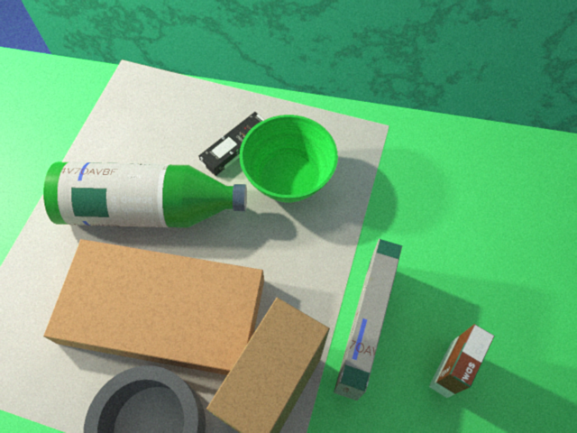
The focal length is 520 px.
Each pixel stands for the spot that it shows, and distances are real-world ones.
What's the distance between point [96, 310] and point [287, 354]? 8.7 inches
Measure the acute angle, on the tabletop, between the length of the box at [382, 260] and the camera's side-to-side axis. 72°
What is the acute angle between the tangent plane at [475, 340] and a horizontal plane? 0°
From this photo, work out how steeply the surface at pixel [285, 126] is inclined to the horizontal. 70°
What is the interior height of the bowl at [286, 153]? 1.9 inches
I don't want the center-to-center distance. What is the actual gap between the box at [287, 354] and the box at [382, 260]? 0.8 inches
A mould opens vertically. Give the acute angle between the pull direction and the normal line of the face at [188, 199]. 43°
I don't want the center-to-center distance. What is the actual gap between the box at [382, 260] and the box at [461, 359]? 2.5 inches
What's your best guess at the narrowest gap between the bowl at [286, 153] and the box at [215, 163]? 0.9 inches
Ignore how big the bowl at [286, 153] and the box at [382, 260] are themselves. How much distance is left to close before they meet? 3.3 inches
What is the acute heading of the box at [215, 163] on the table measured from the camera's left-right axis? 45°
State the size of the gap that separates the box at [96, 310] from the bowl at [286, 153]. 3.1 inches
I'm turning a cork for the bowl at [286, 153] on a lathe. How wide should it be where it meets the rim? 4.0 inches
